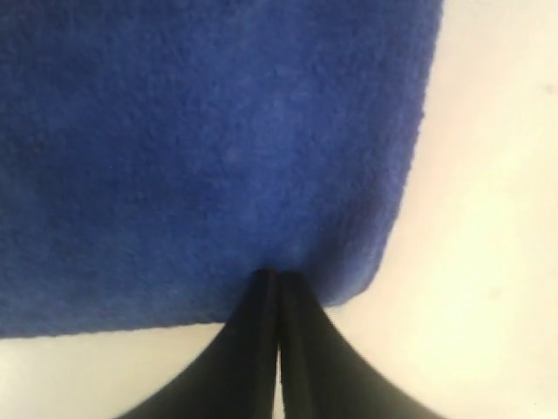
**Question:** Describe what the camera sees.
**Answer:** A piece of soft, dark blue cloth, like a towel, lies on a pale, cream-coloured surface and fills much of the upper left. A dark gripper reaches in from the bottom and its tip overlaps the lower edge of the cloth. The picture is a little blurry.

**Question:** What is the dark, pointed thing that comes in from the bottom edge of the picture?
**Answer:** It looks like the robot's own gripper, with its jaws close together.

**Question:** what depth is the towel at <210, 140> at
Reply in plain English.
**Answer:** About 10.3 centimeters.

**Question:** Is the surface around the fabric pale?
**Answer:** Yes, it's pale.

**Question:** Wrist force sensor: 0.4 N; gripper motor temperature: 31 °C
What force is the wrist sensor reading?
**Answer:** 0.4 N

